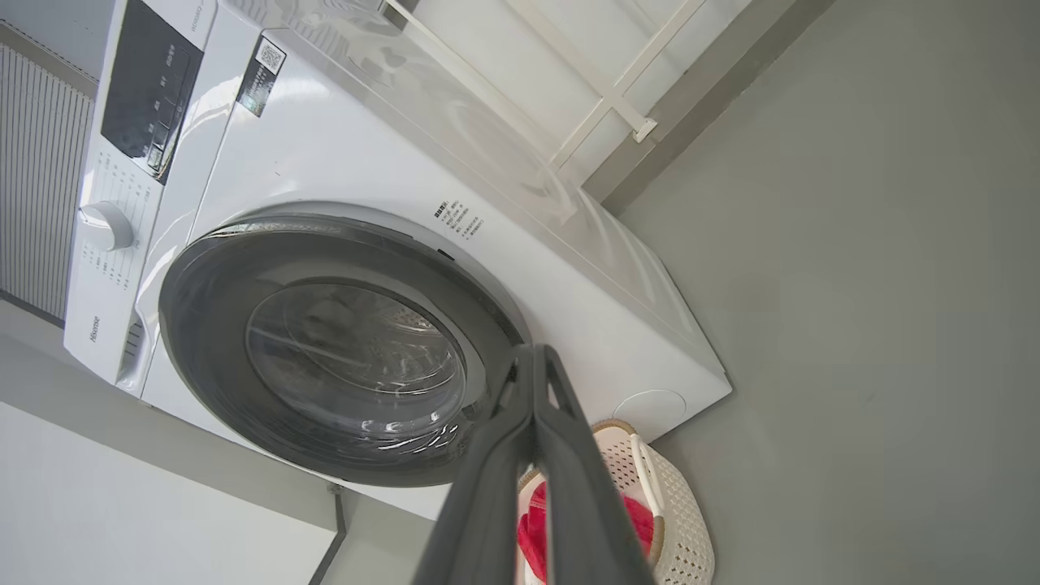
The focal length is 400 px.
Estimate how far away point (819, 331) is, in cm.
52.0
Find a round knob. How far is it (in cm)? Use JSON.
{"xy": [105, 227], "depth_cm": 39.6}
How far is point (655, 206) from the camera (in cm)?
105.6
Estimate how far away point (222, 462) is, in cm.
122.6
